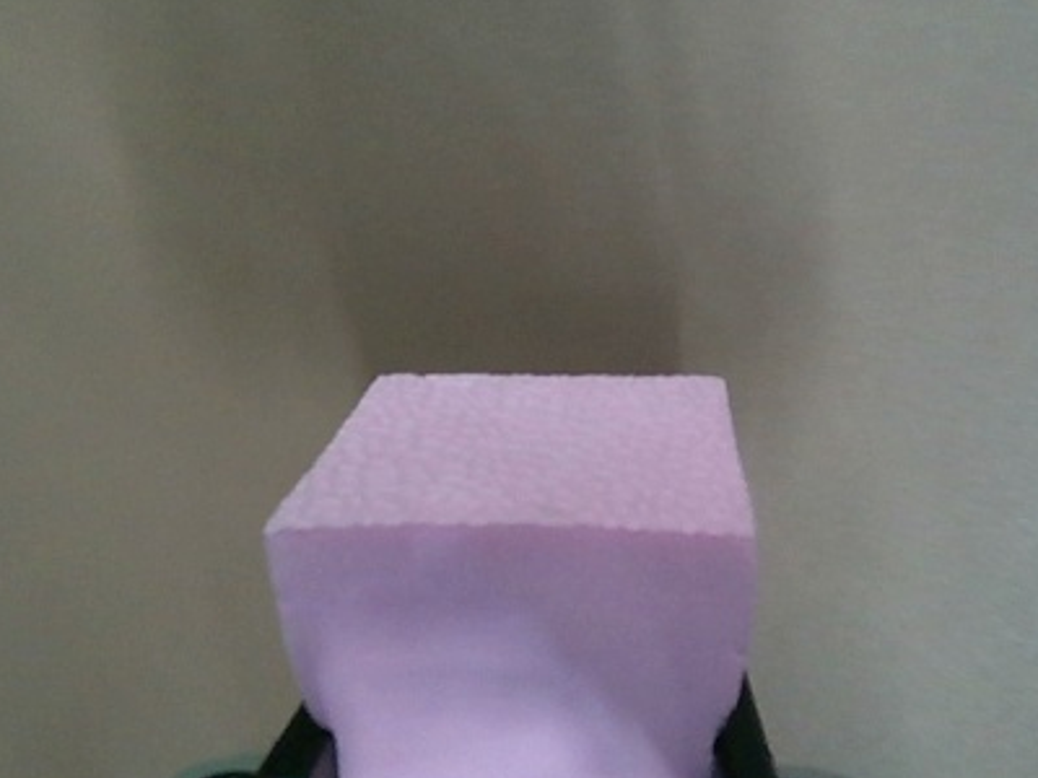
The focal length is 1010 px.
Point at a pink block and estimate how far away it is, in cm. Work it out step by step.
Position in the image: (515, 556)
Edge pixels: (291, 657), (746, 657)
Size in the image = 746 - 291 = 455 px
Real size ≈ 5.8 cm
Depth = focal length · real size / size in the image = 1010 · 5.8 / 455 = 12.9 cm
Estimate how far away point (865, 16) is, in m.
0.189
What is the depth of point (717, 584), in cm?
12.4
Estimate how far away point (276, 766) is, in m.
0.124
